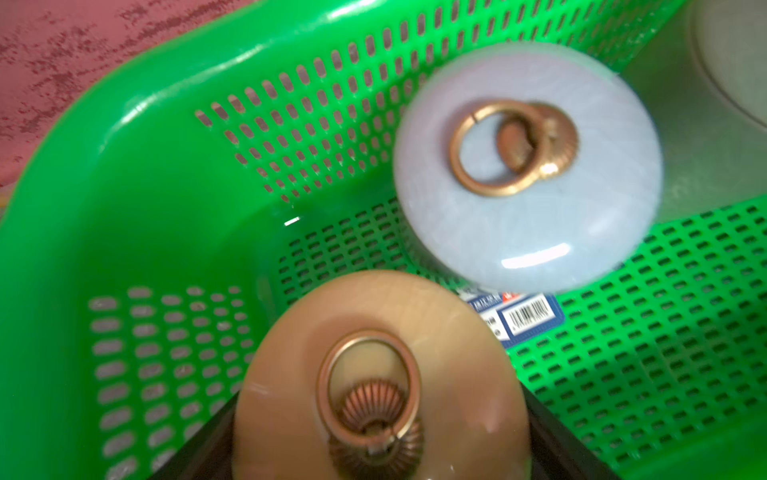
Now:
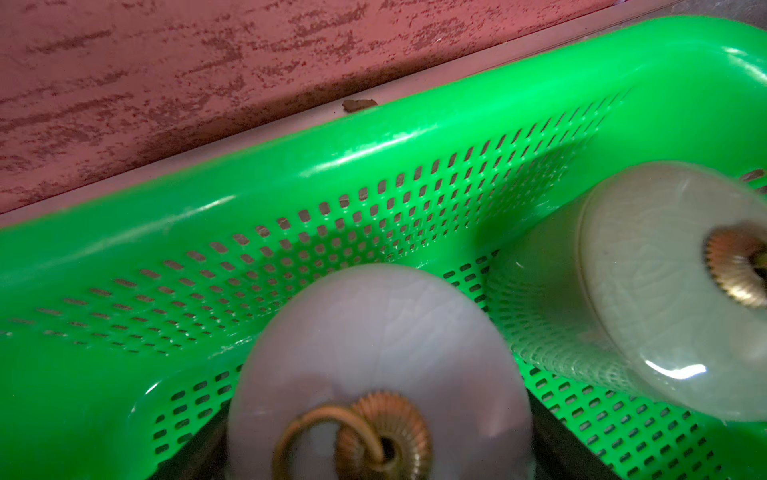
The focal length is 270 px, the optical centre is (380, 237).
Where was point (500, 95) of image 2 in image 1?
out of view
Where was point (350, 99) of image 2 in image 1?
out of view
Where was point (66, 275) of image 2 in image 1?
[255, 60]
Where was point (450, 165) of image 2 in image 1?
out of view
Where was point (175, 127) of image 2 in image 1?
hidden
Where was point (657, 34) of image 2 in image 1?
out of view
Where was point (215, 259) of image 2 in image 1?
[347, 70]
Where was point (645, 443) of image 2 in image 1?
[741, 290]
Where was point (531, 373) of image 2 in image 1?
hidden
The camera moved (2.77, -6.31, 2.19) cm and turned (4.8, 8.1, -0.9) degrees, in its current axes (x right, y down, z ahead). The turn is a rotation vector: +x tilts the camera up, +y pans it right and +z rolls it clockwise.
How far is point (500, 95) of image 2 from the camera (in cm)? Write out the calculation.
Same point in image 1: out of view, so can't triangulate
Estimated depth ≈ 9.3 cm
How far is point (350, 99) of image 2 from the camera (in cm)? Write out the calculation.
Same point in image 1: out of view, so can't triangulate
Estimated depth ≈ 23.1 cm
